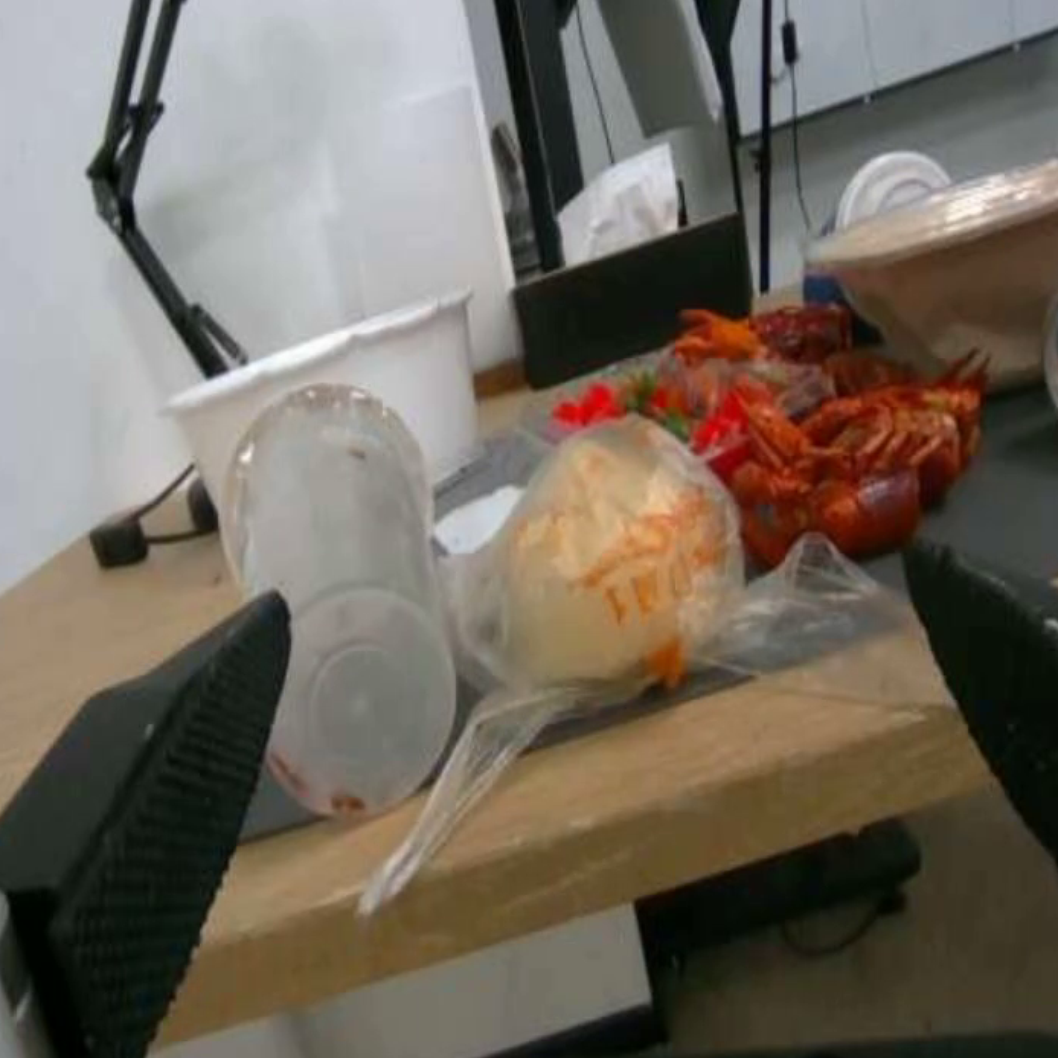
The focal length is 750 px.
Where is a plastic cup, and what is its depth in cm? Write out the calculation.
Pixel: (328, 499)
Edges: (305, 388), (376, 810)
Size in the image = sqrt((376 - 305)**2 + (810 - 388)**2) = 428 px
Real size ~ 14.0 cm
Depth = focal length * real size / size in the image = 750 * 14.0 / 428 = 24.5 cm
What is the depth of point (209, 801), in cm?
9.3
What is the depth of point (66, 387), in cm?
79.7
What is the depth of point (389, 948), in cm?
19.7
